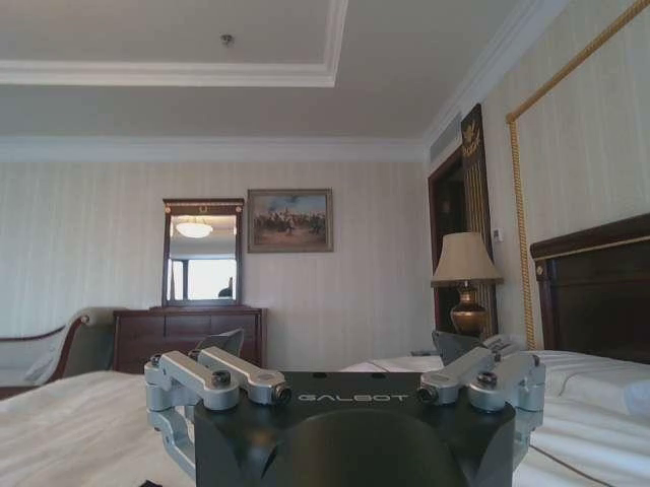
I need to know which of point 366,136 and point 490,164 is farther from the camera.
point 366,136
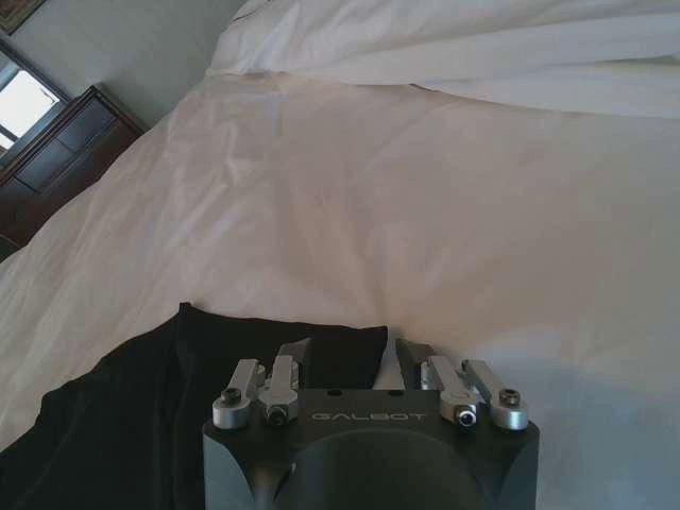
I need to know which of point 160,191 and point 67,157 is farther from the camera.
point 67,157
